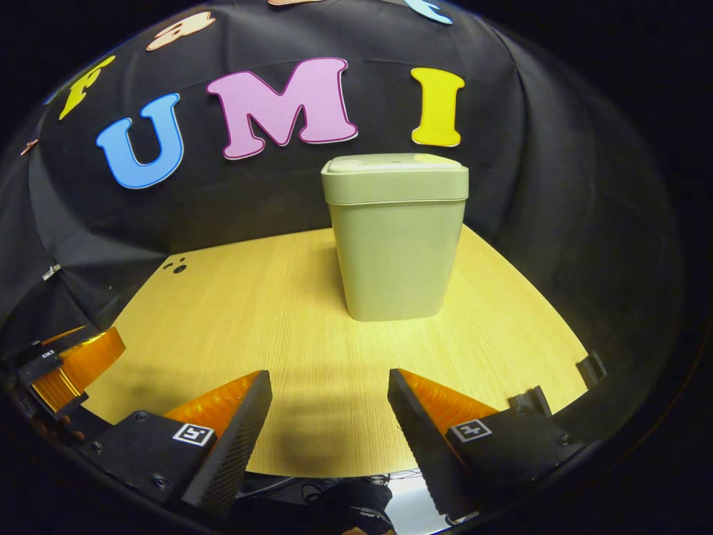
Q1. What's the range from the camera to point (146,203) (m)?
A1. About 0.528 m.

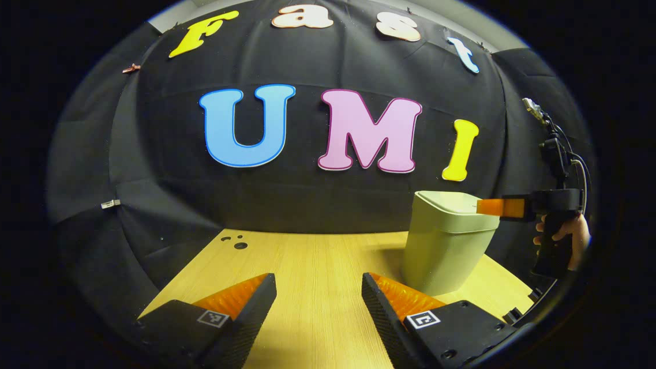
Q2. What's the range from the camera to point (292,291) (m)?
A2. About 0.390 m.

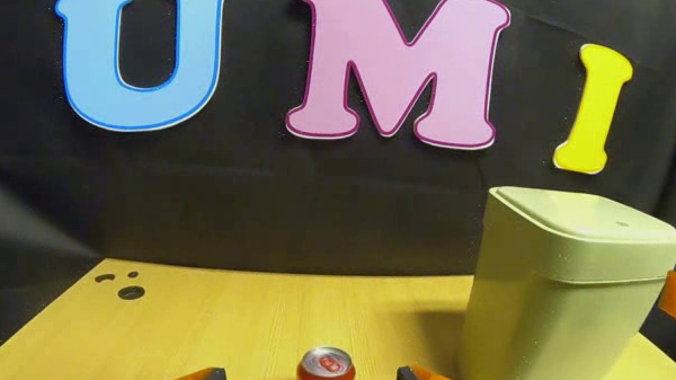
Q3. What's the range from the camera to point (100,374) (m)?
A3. About 0.338 m.

